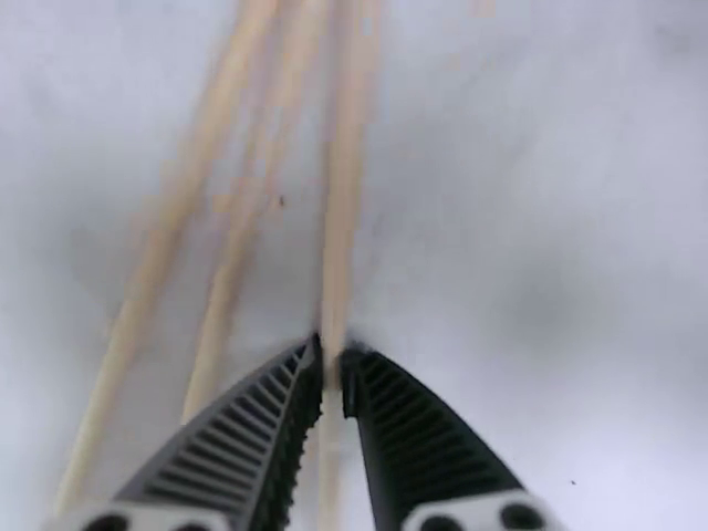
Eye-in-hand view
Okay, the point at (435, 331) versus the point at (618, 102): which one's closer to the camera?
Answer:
the point at (618, 102)
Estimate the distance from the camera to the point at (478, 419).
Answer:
around 147 mm
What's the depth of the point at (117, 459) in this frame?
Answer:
around 153 mm
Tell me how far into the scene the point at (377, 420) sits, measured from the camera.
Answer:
around 104 mm
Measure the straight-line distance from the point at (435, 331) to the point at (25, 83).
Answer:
around 117 mm
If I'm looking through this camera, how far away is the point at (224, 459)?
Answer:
around 90 mm
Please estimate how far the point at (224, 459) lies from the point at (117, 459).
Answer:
around 83 mm
